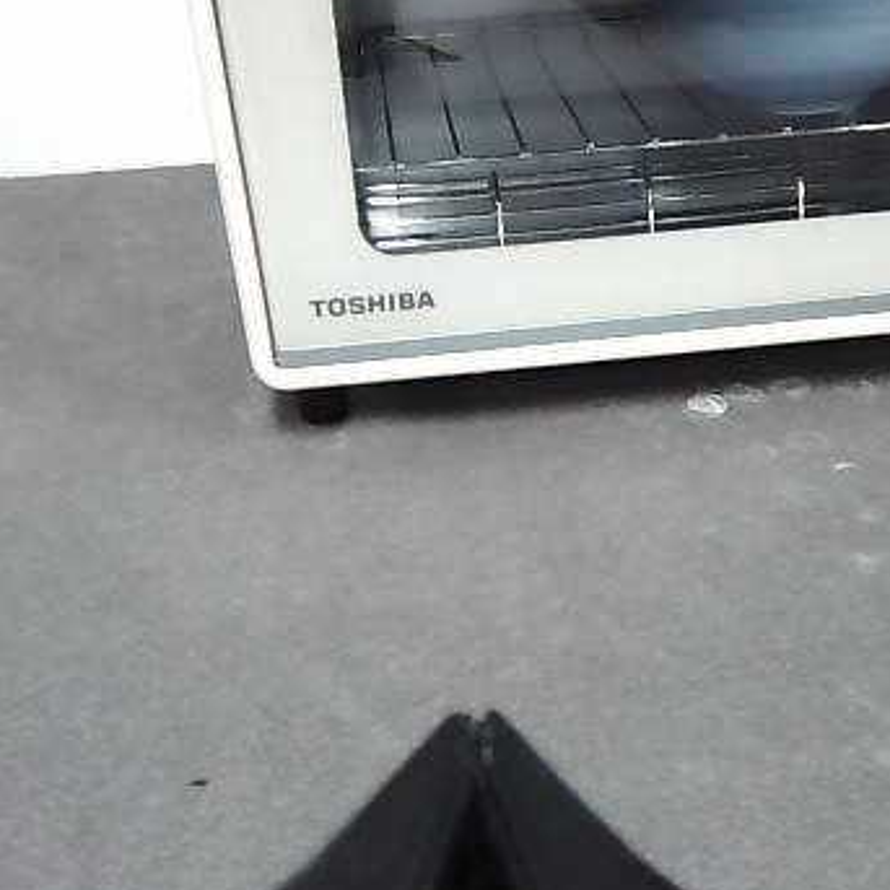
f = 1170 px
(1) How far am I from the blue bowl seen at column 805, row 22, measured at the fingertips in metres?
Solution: Approximately 0.31 m
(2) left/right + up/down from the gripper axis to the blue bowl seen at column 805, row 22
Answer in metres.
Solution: Right by 0.10 m and up by 0.08 m
